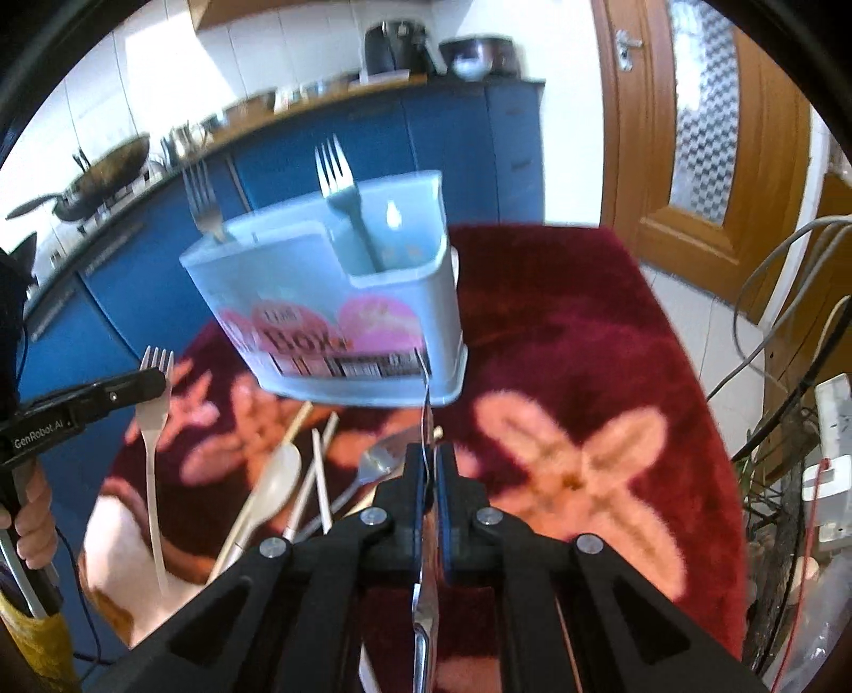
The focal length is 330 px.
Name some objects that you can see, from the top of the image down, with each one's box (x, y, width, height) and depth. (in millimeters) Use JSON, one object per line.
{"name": "blue cabinet", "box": [486, 82, 58, 140], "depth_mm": 926}
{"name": "blue cabinet", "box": [403, 85, 95, 138], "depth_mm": 803}
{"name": "blue cabinet", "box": [233, 96, 182, 113], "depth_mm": 542}
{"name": "light blue plastic box", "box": [180, 172, 288, 235], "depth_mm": 155}
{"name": "wooden chopstick", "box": [207, 401, 106, 183], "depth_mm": 246}
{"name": "wooden chopstick", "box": [283, 412, 56, 130], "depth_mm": 197}
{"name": "white spoon", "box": [207, 443, 94, 141], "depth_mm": 195}

